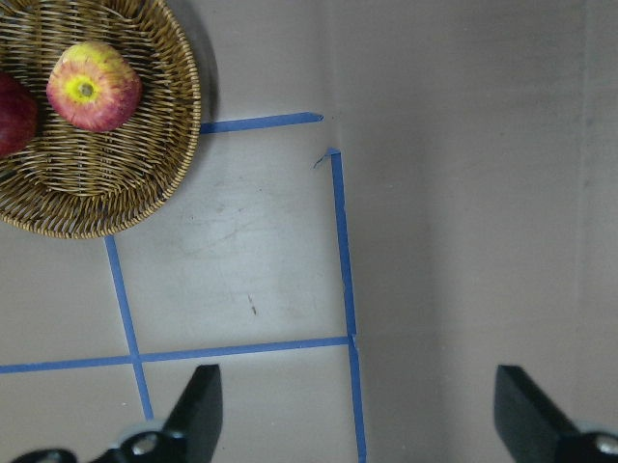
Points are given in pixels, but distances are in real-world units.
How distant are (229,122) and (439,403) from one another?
375 mm

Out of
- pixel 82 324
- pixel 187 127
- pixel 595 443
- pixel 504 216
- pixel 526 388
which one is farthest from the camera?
pixel 82 324

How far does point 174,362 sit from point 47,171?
0.764ft

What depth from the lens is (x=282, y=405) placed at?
1.644ft

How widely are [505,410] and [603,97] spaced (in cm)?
40.2

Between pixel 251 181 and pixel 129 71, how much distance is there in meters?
0.142

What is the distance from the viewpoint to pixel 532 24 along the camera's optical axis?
0.404m

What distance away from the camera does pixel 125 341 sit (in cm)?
48.4

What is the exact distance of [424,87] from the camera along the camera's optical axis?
418 mm

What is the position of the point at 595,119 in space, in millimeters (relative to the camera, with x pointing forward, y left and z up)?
(425, -263, 107)

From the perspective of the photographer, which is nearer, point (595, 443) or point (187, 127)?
point (595, 443)

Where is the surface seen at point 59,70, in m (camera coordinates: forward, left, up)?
(0.362, 0.208, 0.130)

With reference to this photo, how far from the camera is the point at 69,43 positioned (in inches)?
15.93

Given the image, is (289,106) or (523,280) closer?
(289,106)

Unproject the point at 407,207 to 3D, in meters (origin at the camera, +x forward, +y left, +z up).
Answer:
(0.445, -0.089, 0.024)

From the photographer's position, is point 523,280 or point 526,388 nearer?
point 526,388

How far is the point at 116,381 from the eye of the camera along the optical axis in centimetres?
49.6

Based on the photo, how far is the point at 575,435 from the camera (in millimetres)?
102

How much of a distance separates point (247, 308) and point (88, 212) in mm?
181

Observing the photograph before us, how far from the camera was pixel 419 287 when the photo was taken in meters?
0.466

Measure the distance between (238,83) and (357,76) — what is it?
0.111 metres

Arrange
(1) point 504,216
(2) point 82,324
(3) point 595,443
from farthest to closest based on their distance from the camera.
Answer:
(2) point 82,324 > (1) point 504,216 > (3) point 595,443

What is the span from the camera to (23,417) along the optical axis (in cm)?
50.8
